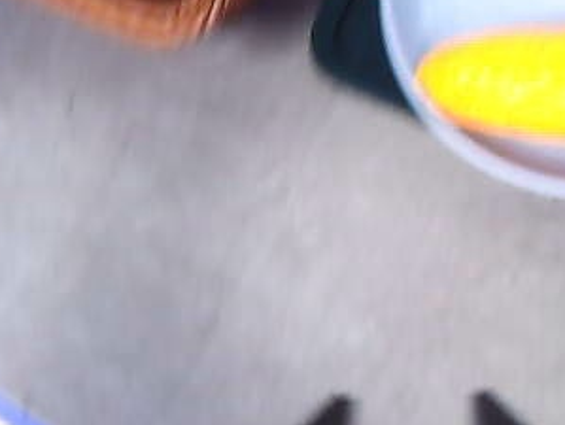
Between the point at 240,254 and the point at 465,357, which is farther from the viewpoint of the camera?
the point at 240,254

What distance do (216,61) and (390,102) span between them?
10.0 centimetres

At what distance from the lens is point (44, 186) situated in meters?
0.469

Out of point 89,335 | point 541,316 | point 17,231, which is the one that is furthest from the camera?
point 17,231

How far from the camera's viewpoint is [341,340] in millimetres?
376

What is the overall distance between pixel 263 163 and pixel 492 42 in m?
0.131

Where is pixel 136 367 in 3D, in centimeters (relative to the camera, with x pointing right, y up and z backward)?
(-6.8, -7.4, -42.1)

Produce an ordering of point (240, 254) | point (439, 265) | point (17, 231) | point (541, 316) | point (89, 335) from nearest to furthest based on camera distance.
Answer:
point (541, 316) < point (439, 265) < point (240, 254) < point (89, 335) < point (17, 231)

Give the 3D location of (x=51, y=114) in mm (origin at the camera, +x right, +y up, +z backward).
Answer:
(-120, 52, -477)

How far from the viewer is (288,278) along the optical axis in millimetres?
394

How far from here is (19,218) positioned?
472mm

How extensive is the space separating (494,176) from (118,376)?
0.670 feet

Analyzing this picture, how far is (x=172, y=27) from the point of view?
373mm

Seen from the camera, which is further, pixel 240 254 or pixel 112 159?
pixel 112 159

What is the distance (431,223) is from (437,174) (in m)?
0.022

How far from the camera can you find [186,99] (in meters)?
0.440

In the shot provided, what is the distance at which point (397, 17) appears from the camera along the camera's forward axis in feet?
1.202

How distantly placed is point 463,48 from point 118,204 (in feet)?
0.653

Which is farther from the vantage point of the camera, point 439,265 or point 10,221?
point 10,221

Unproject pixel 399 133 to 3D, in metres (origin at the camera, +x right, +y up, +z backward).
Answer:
(0.053, 0.036, -0.382)

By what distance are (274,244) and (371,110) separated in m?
0.077

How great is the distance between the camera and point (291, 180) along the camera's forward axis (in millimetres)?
403

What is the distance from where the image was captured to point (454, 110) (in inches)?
13.39
